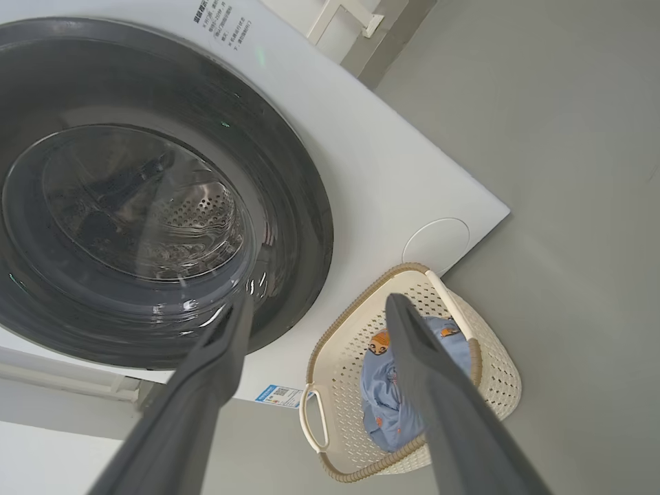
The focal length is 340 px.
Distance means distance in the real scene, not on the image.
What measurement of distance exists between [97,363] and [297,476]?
45.3 centimetres

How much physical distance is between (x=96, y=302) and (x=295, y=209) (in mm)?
326

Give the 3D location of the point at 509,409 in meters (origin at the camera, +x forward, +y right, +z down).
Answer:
(0.384, 0.196, 0.177)

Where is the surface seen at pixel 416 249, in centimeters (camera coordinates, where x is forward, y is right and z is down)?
(51.8, 12.8, 0.4)

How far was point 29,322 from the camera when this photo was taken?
1.373 ft

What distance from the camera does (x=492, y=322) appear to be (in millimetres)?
495

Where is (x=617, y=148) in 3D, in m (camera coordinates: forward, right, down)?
(0.450, 0.367, -0.126)

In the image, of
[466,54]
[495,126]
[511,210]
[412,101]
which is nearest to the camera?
[511,210]

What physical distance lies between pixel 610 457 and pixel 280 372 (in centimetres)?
46.9

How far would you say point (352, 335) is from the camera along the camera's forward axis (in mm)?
569

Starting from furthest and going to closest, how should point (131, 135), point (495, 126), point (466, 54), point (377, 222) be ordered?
point (466, 54), point (495, 126), point (377, 222), point (131, 135)

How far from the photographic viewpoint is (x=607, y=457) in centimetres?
34.5

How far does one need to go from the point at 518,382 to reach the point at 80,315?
56.9 centimetres

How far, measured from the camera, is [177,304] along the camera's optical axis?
500 millimetres

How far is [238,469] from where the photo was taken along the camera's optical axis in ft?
2.816

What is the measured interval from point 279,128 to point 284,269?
0.185 metres

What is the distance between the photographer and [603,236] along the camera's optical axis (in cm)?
42.5

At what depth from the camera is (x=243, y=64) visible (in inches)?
12.58

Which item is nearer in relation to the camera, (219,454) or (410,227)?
(410,227)

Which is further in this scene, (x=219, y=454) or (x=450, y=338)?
(x=219, y=454)

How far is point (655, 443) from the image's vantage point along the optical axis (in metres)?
0.321

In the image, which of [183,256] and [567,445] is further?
[183,256]

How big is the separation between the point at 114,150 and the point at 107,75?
0.372 ft
